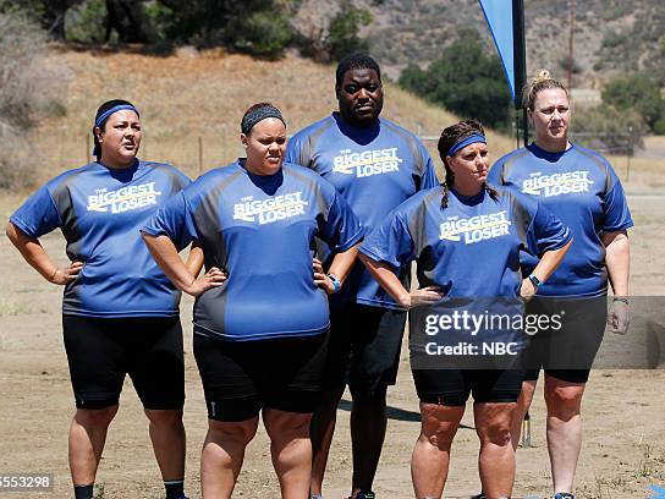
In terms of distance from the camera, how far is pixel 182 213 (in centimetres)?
961

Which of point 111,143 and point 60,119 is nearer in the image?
point 111,143

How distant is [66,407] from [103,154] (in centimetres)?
608

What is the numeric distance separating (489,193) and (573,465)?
1933 millimetres

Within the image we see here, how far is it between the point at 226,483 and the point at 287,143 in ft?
5.46

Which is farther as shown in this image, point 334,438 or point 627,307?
point 334,438

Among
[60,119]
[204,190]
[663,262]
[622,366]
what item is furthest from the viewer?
[60,119]

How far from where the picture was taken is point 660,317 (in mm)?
22498

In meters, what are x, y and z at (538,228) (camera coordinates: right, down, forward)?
(0.91, -0.10, 10.07)

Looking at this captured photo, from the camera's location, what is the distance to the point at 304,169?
386 inches

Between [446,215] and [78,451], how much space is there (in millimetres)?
2250

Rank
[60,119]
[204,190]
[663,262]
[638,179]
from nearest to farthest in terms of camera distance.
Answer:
[204,190]
[663,262]
[638,179]
[60,119]

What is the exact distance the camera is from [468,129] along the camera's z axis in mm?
9823

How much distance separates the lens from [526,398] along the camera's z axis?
1159cm

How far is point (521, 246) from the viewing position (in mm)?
9866

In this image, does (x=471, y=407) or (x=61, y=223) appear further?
(x=471, y=407)

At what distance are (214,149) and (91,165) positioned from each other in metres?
57.3

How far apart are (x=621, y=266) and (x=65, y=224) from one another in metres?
2.74

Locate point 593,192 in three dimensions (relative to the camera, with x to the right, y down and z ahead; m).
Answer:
(1.26, -0.27, 10.96)

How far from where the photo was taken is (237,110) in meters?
79.0

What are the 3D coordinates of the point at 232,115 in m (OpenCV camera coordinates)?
(-3.44, -4.62, 78.27)

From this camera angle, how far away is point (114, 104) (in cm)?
1062

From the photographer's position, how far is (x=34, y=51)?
57349 millimetres
